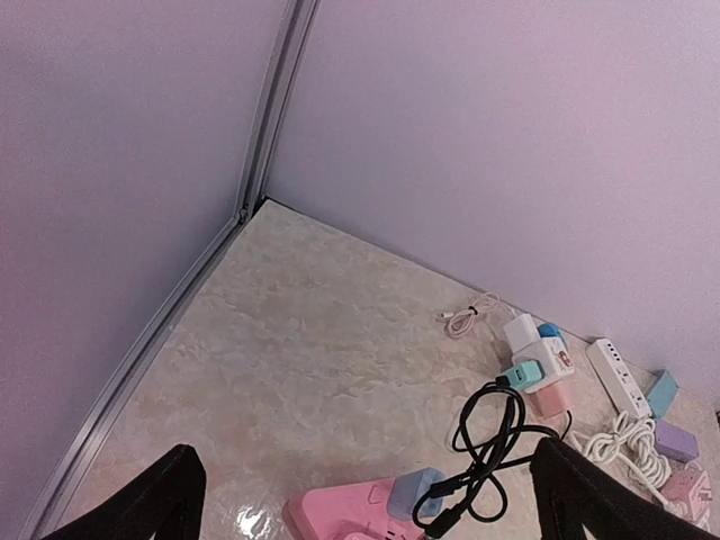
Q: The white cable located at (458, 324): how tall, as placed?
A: 3.3 cm
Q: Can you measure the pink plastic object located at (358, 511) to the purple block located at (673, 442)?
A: 58.0 cm
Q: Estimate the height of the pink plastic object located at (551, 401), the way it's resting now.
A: 5.4 cm
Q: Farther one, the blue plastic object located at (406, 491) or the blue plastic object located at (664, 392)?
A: The blue plastic object located at (664, 392)
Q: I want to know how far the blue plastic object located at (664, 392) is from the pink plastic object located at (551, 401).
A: 34.9 cm
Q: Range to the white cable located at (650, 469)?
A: 42.8 cm
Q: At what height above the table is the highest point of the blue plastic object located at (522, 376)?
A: 7.1 cm
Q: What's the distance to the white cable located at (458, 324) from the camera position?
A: 53.7 cm
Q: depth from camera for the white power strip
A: 53.4 cm
